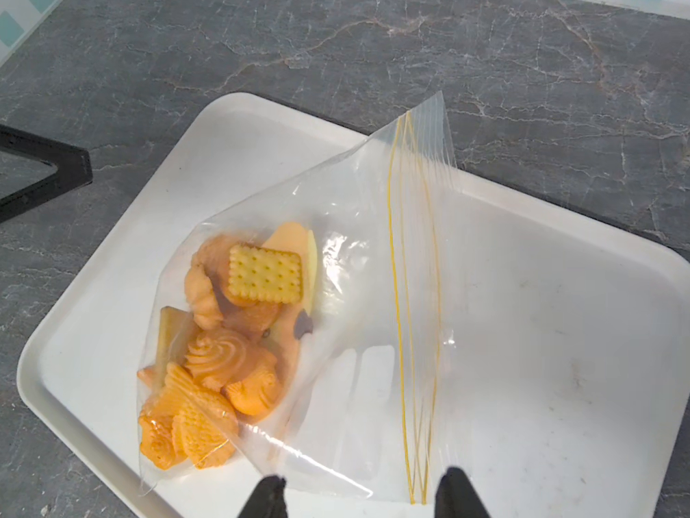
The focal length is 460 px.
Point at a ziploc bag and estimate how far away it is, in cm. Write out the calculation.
Position in the image: (299, 338)
Opposite edges: (154, 305), (455, 297)
Size in pixels = sqrt((455 - 154)**2 + (305 - 297)**2) = 301 px
True size ~ 21.3 cm
Distance = focal length * true size / size in pixels = 460 * 21.3 / 301 = 32.6 cm
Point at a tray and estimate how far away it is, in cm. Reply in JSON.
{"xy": [582, 333], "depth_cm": 26.8}
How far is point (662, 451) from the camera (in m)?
0.228
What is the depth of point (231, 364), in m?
0.284
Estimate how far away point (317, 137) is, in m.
0.372
